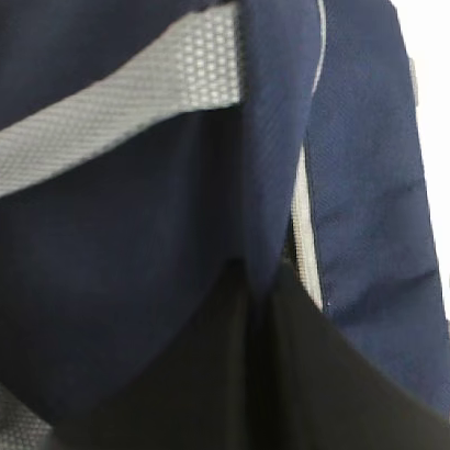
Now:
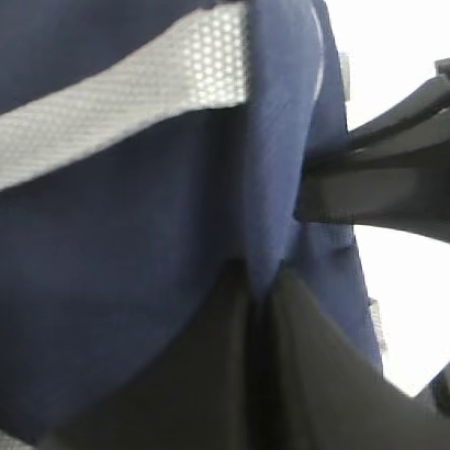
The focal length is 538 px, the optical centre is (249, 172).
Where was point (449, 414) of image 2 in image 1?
out of view
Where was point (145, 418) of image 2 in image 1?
on the gripper
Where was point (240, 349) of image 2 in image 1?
on the gripper
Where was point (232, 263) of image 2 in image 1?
on the gripper
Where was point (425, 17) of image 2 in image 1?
out of view
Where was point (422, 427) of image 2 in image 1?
on the gripper
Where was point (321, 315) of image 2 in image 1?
on the gripper
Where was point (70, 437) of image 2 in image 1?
on the gripper
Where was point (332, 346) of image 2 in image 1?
on the gripper
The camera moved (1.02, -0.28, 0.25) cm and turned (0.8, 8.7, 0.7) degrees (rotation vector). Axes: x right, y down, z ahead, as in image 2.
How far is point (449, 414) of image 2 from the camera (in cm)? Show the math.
Match in image 1: out of view, so can't triangulate
Estimated depth ≈ 168.1 cm
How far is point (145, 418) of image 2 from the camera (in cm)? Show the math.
Match in image 1: it moves with the camera, so can't triangulate
Estimated depth ≈ 6.0 cm
